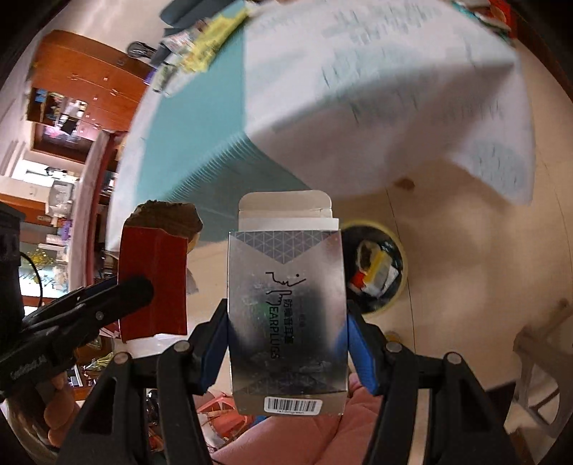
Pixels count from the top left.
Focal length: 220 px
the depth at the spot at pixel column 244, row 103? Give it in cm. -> It's 15.7 cm away.
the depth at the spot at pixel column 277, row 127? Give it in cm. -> It's 14.1 cm away.
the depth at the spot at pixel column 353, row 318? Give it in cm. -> It's 9.8 cm away.
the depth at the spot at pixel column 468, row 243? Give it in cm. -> It's 53.4 cm away.
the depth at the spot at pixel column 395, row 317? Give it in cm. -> It's 64.0 cm away.
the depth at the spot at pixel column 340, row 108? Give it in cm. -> It's 12.4 cm away.
